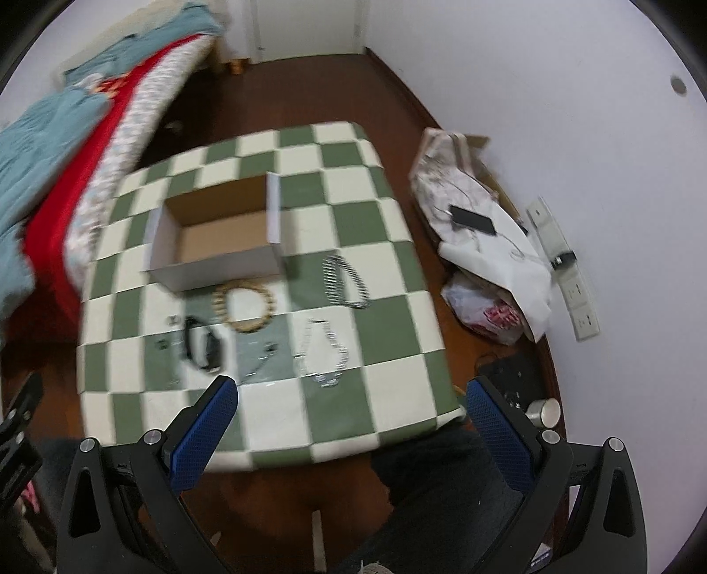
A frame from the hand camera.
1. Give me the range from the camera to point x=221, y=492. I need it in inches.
22.5 inches or so.
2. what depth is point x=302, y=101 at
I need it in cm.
Point x=302, y=101 sits about 121.0 centimetres away.
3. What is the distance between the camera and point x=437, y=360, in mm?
Maybe 322 millimetres.
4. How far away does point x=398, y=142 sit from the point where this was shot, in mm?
Around 1117 millimetres.
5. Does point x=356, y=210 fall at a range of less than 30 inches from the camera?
Yes.
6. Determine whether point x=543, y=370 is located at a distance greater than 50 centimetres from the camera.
Yes.
